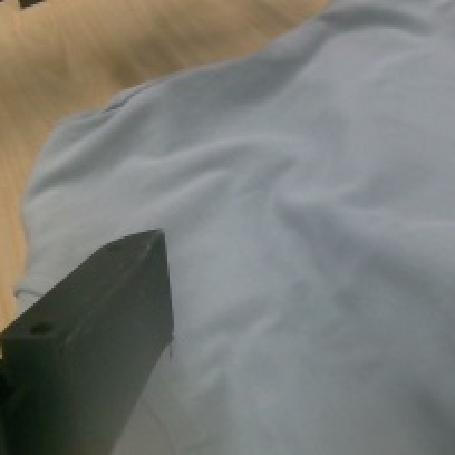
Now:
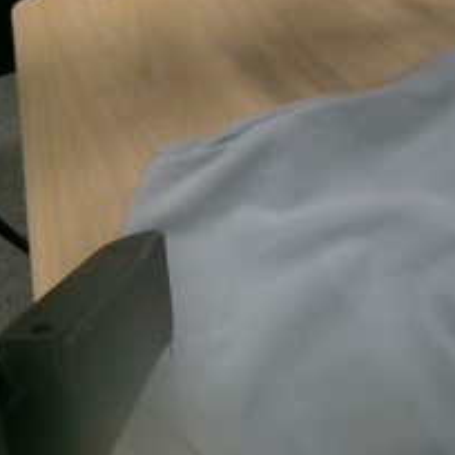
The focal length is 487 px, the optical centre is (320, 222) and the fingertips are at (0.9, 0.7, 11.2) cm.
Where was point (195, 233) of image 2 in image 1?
[88, 180]
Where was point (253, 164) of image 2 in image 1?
[136, 123]
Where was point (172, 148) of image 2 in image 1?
[71, 118]
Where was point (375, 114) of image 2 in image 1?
[236, 78]
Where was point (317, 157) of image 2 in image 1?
[190, 114]
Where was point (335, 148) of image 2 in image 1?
[204, 106]
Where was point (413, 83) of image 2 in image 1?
[267, 51]
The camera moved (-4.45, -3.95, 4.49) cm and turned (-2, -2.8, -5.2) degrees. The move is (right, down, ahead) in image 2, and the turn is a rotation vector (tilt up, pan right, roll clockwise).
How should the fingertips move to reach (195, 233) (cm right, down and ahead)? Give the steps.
Same point in image 1: (88, 180)
Lens distortion: small
With the camera's turn undone = (88, 180) rotated by (2, 2.8, 5.2) degrees = (121, 144)
Shift in y = 144 - 233 = -89 px
Pixels from centre = 144 - 222 = -78 px
Depth = (focal length * move down - pixels from centre * move ahead) / shift = (487 * (-3.95) - (-78) * 4.49) / (-89) = (-1923.65 - (-350.22)) / (-89) = -1573.43 / (-89) = 17.7 cm
Right of the camera = (x - centre x) * depth / focal length = (195 - 320) * 17.7 / 487 = -4.5 cm
Down from the camera = (y - centre y) * depth / focal length = (233 - 222) * 17.7 / 487 = 0.4 cm
Offset = (right, down, depth) - fingertips = (-4.5, 0.4, 17.7) - (0.9, 0.7, 11.2) = (-5.4, -0.3, 6.5) cm
Would the fingertips close on that exact spot? no
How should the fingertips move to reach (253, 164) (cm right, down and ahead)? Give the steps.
Same point in image 1: (136, 123)
Lens distortion: small
With the camera's turn undone = (136, 123) rotated by (2, 2.8, 5.2) degrees = (172, 92)
Shift in x = 172 - 253 = -81 px
Pixels from centre = 172 - 320 = -148 px
Depth = (focal length * move right - pixels from centre * move ahead) / shift = (487 * (-4.45) - (-148) * 4.49) / (-81) = (-2167.15 - (-664.52)) / (-81) = -1502.63 / (-81) = 18.6 cm
Right of the camera = (x - centre x) * depth / focal length = (253 - 320) * 18.6 / 487 = -2.6 cm
Down from the camera = (y - centre y) * depth / focal length = (164 - 222) * 18.6 / 487 = -2.2 cm
Offset = (right, down, depth) - fingertips = (-2.6, -2.2, 18.6) - (0.9, 0.7, 11.2) = (-3.5, -2.9, 7.4) cm
Would the fingertips close on that exact spot? no
